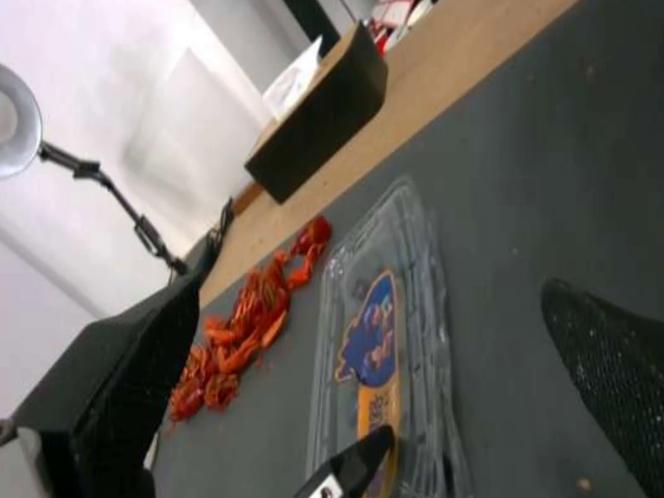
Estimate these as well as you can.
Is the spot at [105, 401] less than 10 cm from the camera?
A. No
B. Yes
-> B.
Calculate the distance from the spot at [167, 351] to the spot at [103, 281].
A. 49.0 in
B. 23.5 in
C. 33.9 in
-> A.
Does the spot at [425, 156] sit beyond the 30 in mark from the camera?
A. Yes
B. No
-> B.
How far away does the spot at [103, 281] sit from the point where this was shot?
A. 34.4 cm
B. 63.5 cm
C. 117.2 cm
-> C.
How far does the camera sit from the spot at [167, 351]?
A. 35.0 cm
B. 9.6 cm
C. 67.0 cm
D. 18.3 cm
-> B.
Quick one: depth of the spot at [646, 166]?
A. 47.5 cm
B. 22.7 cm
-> B.
